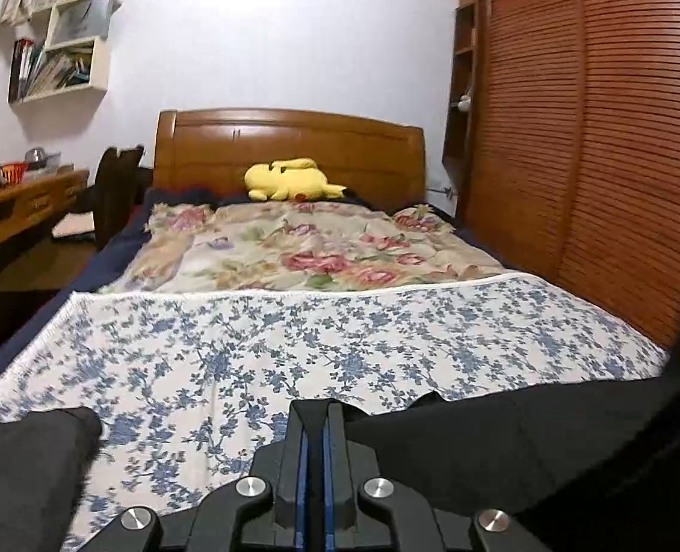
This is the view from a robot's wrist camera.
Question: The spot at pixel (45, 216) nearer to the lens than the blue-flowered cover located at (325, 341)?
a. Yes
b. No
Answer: b

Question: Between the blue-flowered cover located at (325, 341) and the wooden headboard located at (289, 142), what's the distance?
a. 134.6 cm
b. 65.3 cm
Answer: a

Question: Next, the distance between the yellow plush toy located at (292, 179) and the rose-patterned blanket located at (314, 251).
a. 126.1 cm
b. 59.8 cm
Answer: b

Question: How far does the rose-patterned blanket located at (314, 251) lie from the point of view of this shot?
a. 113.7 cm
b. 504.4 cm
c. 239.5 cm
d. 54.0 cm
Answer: a

